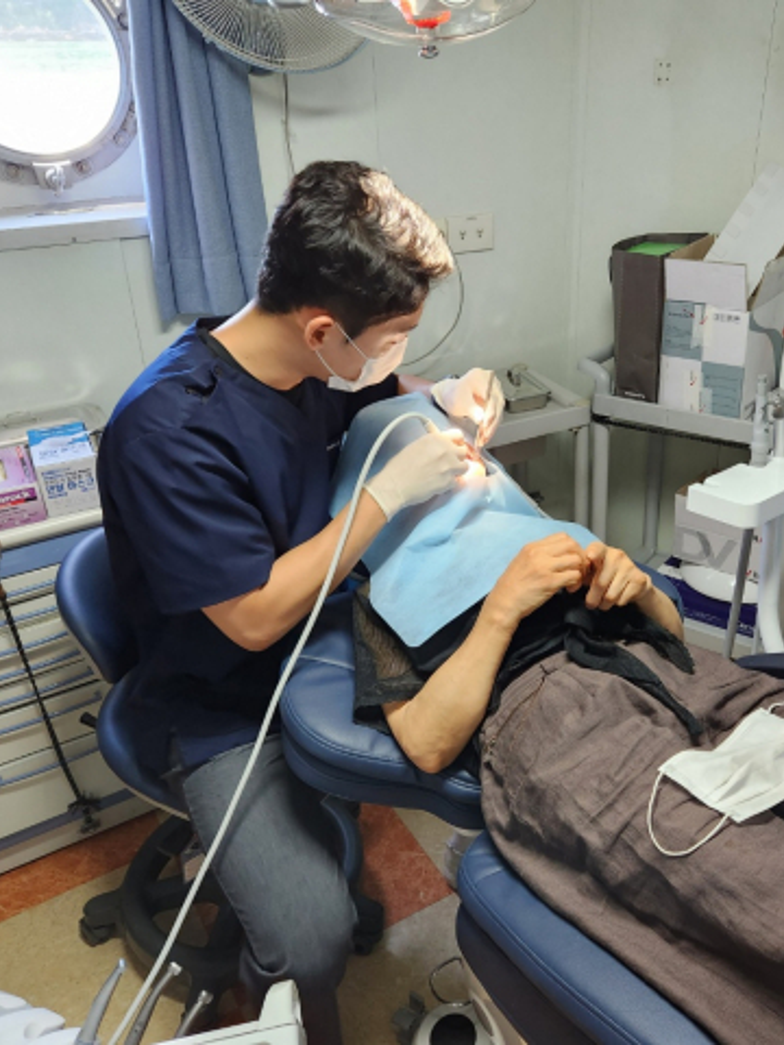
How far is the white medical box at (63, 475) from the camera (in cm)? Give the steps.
Endpoints: (57, 425), (74, 513)
Physical size ≈ 16.5 cm
Apparent size = √((74 − 57)² + (513 − 425)²) = 90 px
Focal length ≈ 900 px
Depth = focal length × physical size / apparent size = 900 × 16.5 / 90 = 165.0 cm
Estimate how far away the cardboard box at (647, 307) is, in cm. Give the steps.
Endpoints: (666, 232), (616, 395)
Physical size ≈ 38.7 cm
Apparent size = √((666 − 616)² + (395 − 232)²) = 170 px
Depth = focal length × physical size / apparent size = 900 × 38.7 / 170 = 204.9 cm
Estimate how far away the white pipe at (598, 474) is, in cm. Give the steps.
Endpoints: (600, 423), (599, 538)
Physical size ≈ 30.0 cm
Apparent size = √((600 − 599)² + (538 − 423)²) = 115 px
Depth = focal length × physical size / apparent size = 900 × 30.0 / 115 = 234.8 cm
